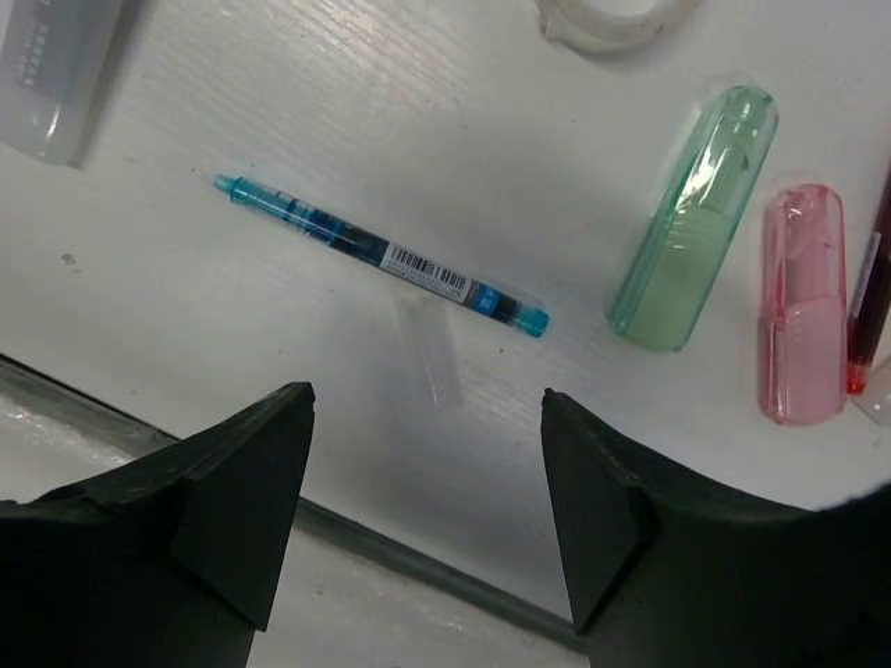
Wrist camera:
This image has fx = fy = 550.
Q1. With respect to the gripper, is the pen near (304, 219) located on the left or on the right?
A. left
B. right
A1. A

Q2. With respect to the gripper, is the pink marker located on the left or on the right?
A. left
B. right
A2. B

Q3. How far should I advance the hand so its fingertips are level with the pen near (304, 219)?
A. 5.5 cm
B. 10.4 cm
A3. A

